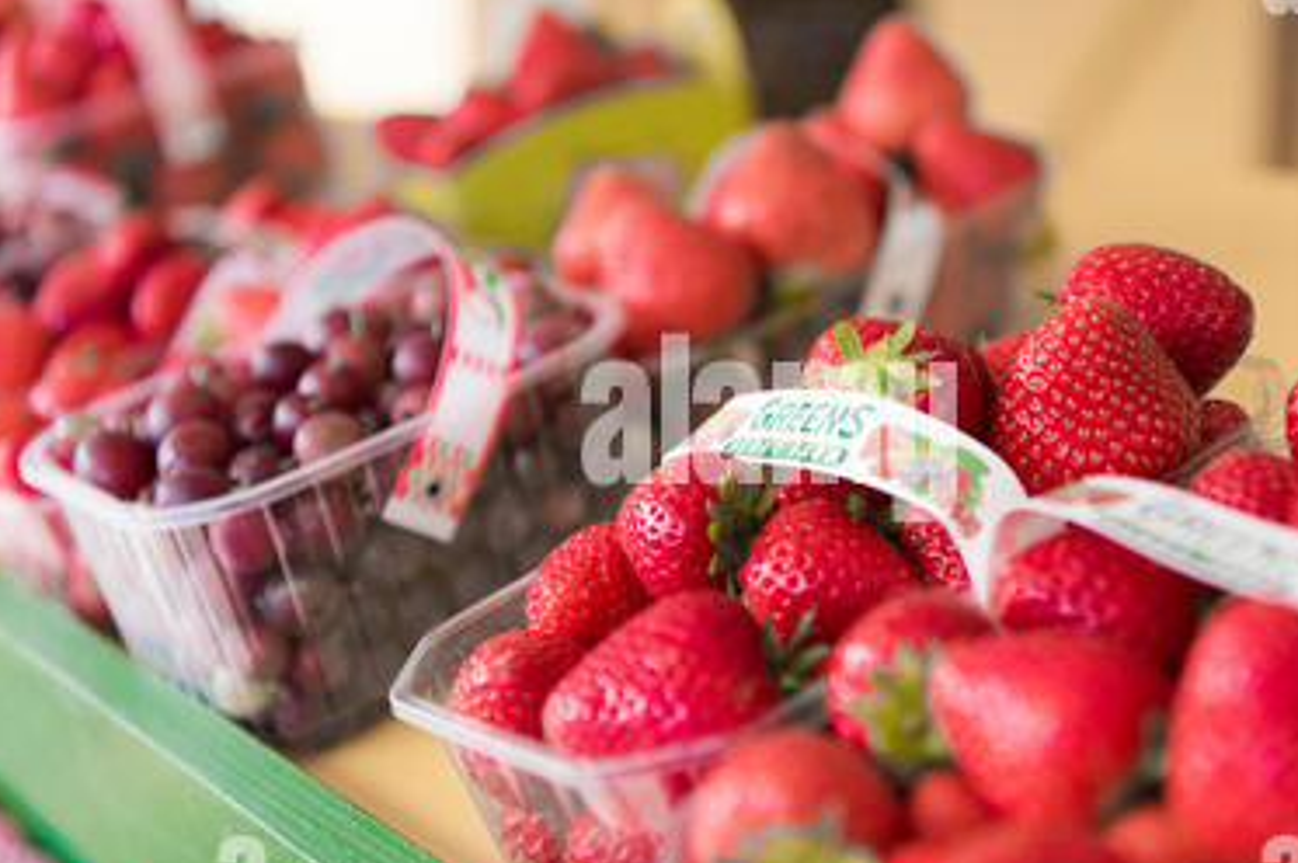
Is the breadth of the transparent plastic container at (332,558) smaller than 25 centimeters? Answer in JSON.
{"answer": true}
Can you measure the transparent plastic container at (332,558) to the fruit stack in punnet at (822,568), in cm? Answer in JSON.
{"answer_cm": 16.1}
